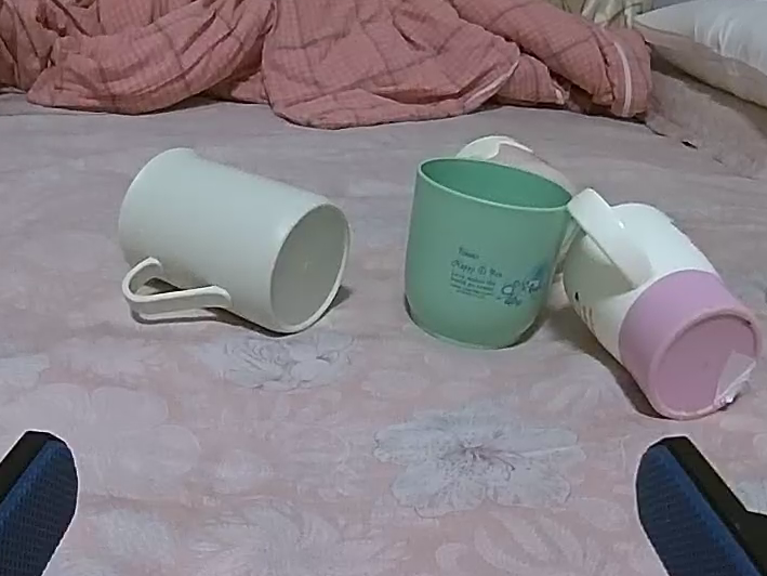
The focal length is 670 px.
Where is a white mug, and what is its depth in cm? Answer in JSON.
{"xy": [237, 254], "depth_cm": 32.7}
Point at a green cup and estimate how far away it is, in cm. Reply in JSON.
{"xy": [486, 265], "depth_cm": 33.7}
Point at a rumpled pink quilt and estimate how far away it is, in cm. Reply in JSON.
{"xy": [205, 43], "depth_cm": 95.6}
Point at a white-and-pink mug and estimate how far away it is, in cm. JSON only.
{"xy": [664, 319], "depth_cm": 27.2}
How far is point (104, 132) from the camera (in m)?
0.785
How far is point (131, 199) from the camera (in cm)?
36.2
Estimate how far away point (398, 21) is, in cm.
106.9
